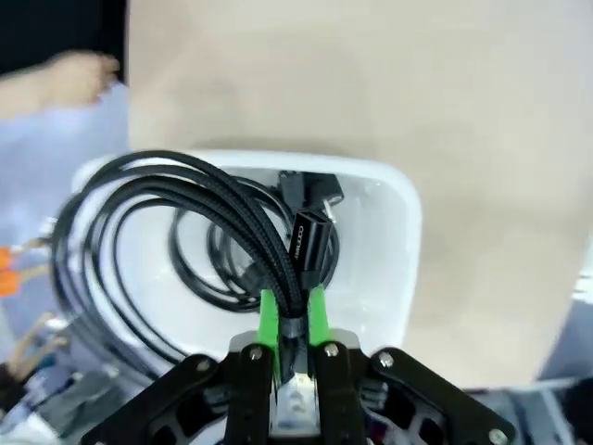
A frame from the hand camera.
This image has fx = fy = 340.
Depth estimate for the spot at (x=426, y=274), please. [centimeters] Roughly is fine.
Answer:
about 37 cm
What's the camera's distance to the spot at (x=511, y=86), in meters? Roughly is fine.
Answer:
about 0.28 m
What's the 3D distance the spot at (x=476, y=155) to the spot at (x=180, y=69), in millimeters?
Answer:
about 345 mm
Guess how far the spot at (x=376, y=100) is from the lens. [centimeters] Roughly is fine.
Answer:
about 32 cm
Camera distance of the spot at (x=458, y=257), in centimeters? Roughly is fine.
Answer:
about 35 cm
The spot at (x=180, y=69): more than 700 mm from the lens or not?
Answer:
no
